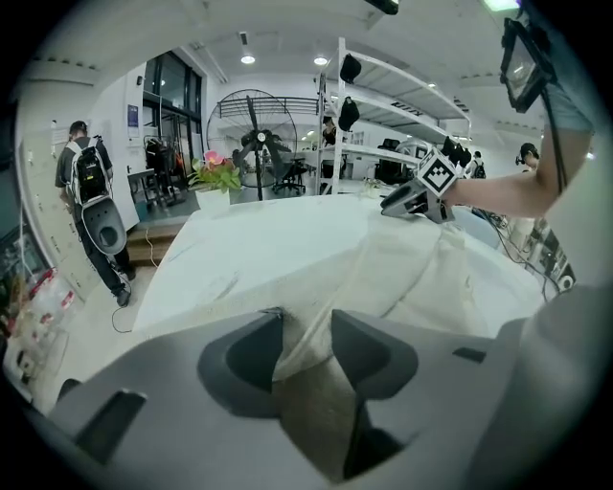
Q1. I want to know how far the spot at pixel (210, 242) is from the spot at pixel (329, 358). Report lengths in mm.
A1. 241 mm

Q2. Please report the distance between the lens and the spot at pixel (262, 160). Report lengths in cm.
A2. 109.1 cm

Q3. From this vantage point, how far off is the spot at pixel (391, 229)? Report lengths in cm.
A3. 28.7 cm

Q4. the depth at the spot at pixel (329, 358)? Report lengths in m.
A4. 0.088 m

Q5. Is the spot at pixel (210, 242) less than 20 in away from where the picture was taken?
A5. yes

